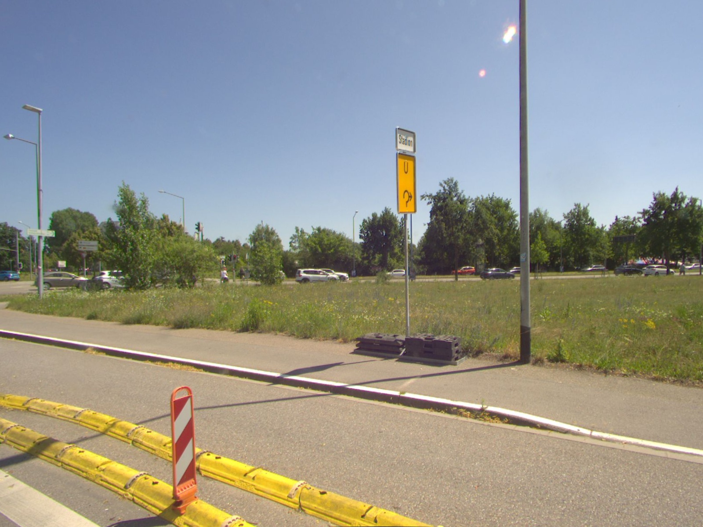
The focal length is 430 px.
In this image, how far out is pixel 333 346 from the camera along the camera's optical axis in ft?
26.2

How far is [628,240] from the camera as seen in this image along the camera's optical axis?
7595 centimetres

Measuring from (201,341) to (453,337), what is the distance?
208 inches

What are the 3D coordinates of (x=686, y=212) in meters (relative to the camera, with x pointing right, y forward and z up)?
(39.92, 48.88, 5.87)

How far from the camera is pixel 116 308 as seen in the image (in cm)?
1370

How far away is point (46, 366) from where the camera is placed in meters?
7.56

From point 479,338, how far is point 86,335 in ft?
29.2

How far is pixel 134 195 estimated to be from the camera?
82.5ft

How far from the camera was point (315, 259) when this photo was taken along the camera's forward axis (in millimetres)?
75929

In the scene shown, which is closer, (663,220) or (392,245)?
(663,220)

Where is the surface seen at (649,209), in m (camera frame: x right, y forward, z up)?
(38.11, 52.96, 6.63)

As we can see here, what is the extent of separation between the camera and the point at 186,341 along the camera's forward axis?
9044 millimetres

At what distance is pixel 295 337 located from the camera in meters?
8.93

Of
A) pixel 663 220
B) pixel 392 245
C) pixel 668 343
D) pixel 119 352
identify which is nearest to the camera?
pixel 668 343

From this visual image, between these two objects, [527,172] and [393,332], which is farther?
[393,332]

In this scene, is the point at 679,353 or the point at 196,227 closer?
the point at 679,353

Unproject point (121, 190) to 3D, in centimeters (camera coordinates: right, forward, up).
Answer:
(-1278, 2504, 388)

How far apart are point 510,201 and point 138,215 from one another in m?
63.8

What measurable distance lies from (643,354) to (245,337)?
284 inches

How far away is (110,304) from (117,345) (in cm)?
790

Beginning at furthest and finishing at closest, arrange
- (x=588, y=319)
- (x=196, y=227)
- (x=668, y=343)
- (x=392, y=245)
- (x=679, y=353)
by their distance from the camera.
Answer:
1. (x=392, y=245)
2. (x=196, y=227)
3. (x=588, y=319)
4. (x=668, y=343)
5. (x=679, y=353)

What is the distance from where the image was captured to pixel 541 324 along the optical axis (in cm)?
899

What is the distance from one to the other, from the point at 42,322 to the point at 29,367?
6432 millimetres
